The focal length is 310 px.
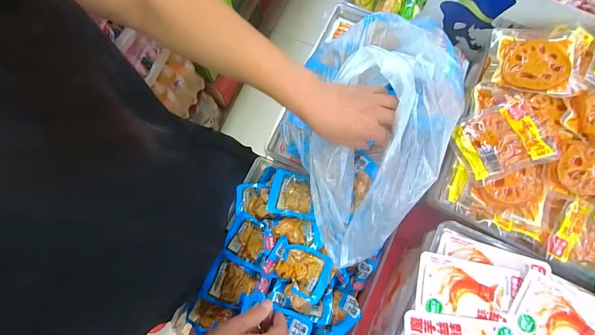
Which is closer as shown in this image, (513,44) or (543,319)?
(543,319)

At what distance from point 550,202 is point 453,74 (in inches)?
8.02

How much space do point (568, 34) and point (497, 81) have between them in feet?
0.315

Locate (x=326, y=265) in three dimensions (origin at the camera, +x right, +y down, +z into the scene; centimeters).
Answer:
(4.1, 13.9, 44.7)

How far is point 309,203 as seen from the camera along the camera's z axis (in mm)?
495

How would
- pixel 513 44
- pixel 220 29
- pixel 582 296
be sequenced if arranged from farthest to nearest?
pixel 513 44 → pixel 582 296 → pixel 220 29

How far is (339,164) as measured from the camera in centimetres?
43.2

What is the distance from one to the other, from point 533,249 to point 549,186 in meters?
0.080

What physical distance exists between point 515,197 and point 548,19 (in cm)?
25.0

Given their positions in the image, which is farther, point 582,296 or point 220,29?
point 582,296

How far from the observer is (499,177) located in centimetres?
37.8

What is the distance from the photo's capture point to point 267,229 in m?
0.493

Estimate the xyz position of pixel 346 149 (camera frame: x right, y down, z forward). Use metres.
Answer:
(0.068, -0.025, 0.435)

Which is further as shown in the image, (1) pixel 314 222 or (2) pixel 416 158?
(1) pixel 314 222

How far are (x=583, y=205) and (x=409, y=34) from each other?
29.6cm

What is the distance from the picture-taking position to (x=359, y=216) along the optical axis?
40.5 centimetres

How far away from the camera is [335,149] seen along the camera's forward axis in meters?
0.432

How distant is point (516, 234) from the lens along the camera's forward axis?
385mm

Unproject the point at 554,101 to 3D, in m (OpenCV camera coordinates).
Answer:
(0.330, -0.084, 0.399)

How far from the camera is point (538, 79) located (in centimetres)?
39.9

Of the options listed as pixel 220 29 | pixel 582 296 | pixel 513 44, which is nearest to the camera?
pixel 220 29

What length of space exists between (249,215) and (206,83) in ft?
2.895

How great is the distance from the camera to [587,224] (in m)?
0.377
